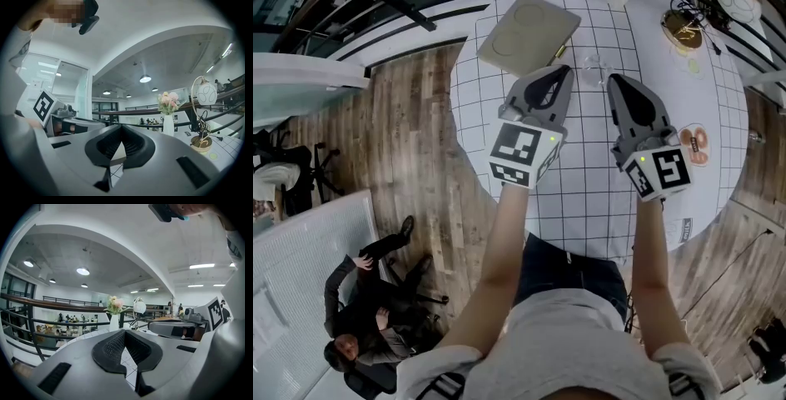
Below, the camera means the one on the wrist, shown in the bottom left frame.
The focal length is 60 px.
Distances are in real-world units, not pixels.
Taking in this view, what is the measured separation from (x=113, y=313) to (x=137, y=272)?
3.854 m

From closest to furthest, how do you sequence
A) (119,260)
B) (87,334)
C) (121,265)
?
1. (87,334)
2. (119,260)
3. (121,265)

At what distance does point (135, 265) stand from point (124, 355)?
11.824 feet

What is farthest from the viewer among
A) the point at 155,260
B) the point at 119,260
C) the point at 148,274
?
the point at 148,274

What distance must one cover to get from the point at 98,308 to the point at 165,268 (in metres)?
3.717

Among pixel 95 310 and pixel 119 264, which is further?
pixel 119 264

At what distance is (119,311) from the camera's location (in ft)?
1.481

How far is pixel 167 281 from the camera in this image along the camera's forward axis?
2586mm

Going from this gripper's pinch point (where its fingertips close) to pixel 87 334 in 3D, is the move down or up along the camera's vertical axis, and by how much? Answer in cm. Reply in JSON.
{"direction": "down", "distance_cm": 23.5}

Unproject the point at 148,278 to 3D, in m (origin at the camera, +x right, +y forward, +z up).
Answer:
(1.823, 4.074, 1.806)

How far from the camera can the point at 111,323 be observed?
1.444 ft

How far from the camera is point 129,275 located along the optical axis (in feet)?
13.603

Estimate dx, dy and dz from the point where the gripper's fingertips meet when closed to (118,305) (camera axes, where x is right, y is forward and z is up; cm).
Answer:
(-5.5, 34.3, 1.9)

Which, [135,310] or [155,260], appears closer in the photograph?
[135,310]

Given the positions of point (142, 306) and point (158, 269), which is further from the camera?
point (158, 269)

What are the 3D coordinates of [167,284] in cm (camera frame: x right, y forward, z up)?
(226.1, 255.1, 89.3)

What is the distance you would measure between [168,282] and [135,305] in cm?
331.6

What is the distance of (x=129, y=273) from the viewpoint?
12.554 ft

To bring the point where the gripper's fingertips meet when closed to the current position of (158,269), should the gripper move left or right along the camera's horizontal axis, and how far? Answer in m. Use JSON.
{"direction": "right", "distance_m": 1.282}

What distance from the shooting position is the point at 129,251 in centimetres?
96.7

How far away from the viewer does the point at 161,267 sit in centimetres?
207.2

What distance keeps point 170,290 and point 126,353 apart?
3997 millimetres

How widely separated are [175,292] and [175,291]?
0.585ft

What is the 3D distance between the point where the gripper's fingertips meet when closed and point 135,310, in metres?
0.466

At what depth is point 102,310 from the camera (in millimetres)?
724

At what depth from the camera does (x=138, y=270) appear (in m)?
3.346

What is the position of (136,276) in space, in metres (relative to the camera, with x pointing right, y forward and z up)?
(0.906, 4.128, 1.898)
